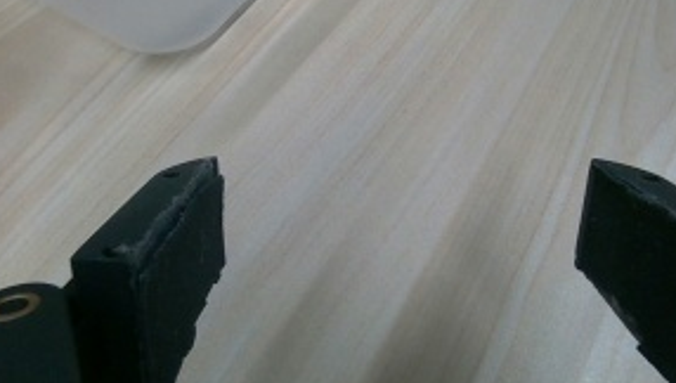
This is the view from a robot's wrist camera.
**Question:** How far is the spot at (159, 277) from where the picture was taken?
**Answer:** approx. 7.1 cm

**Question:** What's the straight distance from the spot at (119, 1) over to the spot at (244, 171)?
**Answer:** approx. 5.8 cm

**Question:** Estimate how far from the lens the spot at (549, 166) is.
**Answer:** approx. 15.2 cm

